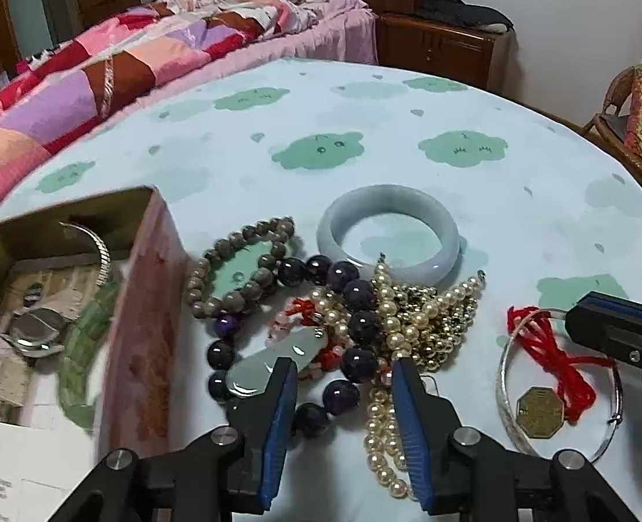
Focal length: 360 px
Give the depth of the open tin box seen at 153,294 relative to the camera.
about 140 mm

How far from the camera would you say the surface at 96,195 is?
about 163 mm

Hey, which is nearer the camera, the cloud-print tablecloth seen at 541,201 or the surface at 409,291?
the surface at 409,291

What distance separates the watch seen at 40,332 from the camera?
about 140 mm

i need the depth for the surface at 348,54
about 1265 mm

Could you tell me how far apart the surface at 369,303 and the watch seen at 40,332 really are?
about 167 mm

